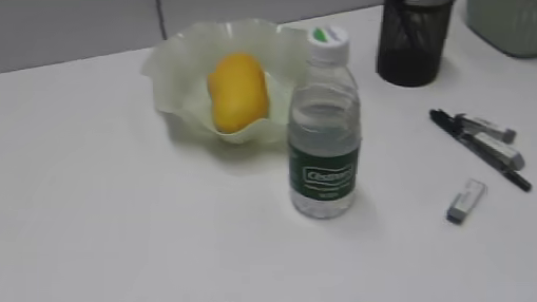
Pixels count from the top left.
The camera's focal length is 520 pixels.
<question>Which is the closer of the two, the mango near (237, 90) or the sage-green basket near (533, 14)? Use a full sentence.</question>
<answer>In this photo, of the mango near (237, 90) and the sage-green basket near (533, 14), the one closer to the camera is the mango.</answer>
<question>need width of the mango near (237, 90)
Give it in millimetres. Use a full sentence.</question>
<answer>The true width of the mango near (237, 90) is 57 millimetres.</answer>
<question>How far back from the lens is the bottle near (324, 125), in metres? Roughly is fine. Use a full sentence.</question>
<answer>The bottle near (324, 125) sits 0.40 metres from the camera.</answer>
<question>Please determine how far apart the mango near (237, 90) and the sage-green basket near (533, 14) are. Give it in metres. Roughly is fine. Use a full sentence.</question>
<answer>The segment joining the mango near (237, 90) and the sage-green basket near (533, 14) has a length of 0.37 metres.</answer>
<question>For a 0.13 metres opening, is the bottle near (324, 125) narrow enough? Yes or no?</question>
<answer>yes</answer>
